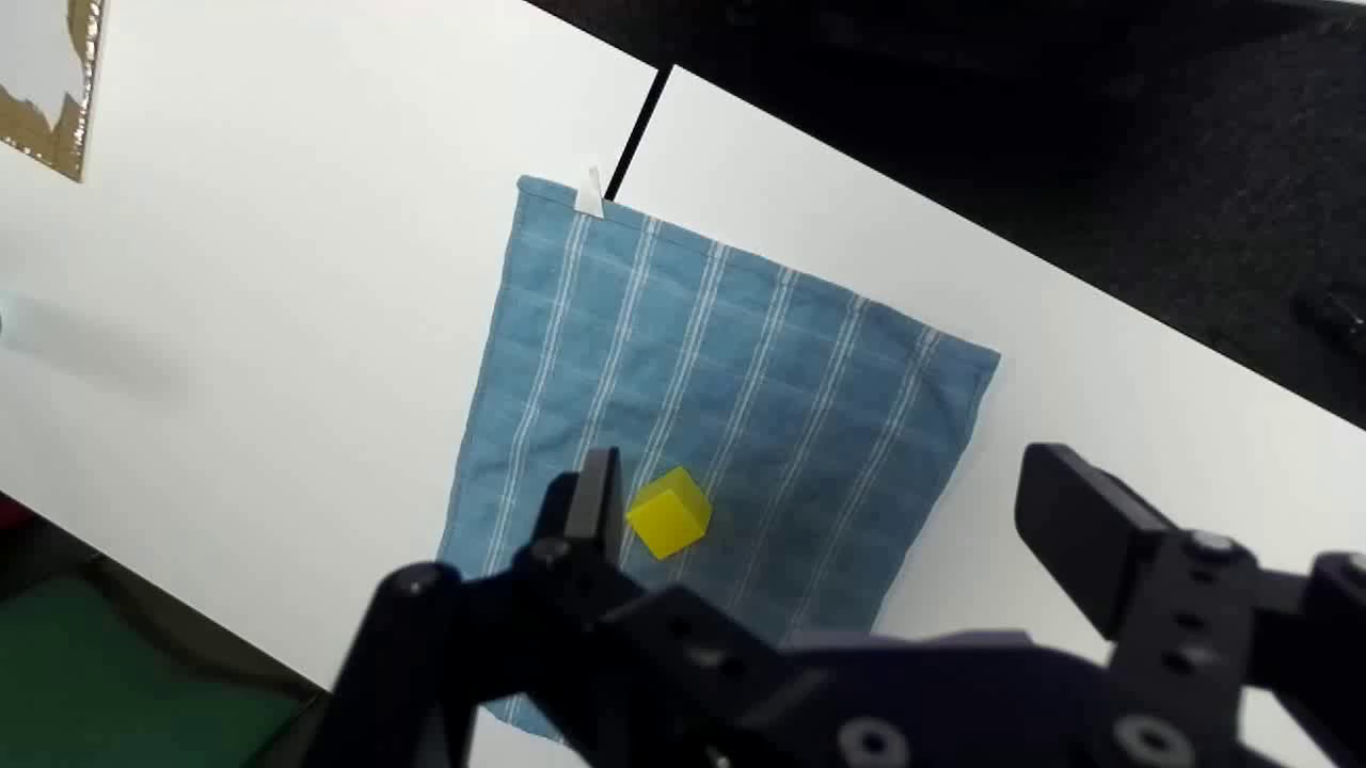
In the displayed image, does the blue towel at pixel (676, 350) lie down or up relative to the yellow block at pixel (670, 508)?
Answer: up
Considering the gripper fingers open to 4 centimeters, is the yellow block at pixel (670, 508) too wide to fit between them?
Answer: Yes
